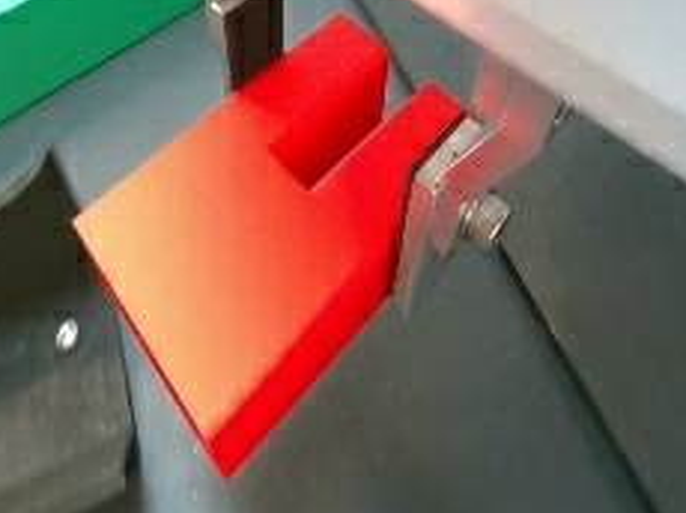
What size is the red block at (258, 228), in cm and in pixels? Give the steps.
True span: about 10.7 cm
Edges: (149, 353), (383, 86)
Apparent span = sqrt((383 - 149)^2 + (353 - 86)^2) = 355 px
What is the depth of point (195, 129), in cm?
14.4
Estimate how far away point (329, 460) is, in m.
0.214
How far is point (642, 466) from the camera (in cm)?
20.1
